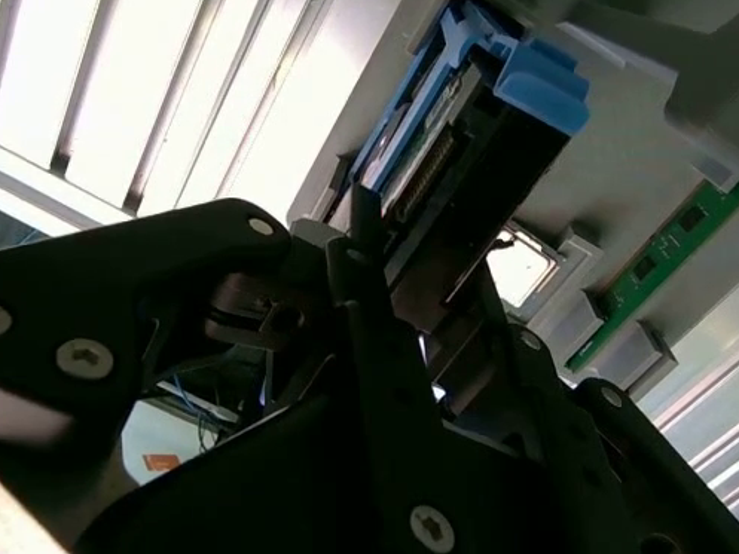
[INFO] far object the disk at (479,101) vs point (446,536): the disk at (479,101)
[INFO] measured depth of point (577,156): 10.3 in
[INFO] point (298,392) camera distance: 4.1 in
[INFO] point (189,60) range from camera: 10.3 in
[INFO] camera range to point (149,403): 50.8 in
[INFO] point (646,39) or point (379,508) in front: point (379,508)
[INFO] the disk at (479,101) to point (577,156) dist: 6.0 in
